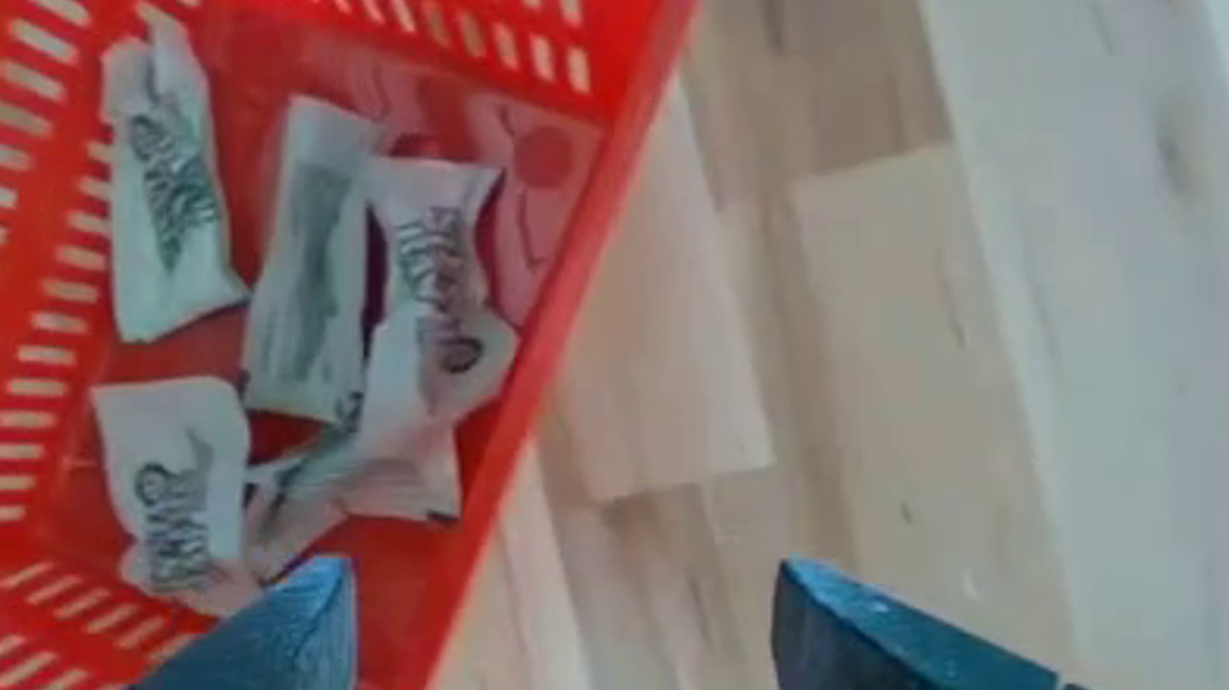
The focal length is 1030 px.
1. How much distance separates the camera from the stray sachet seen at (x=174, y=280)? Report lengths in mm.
208 mm from the camera.
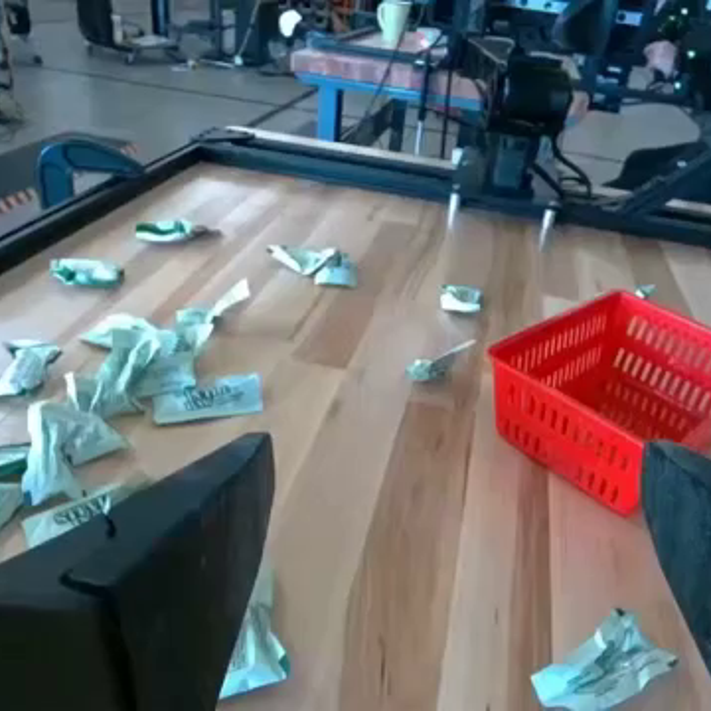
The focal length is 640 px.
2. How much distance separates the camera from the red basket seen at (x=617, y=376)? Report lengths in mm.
452 mm from the camera.
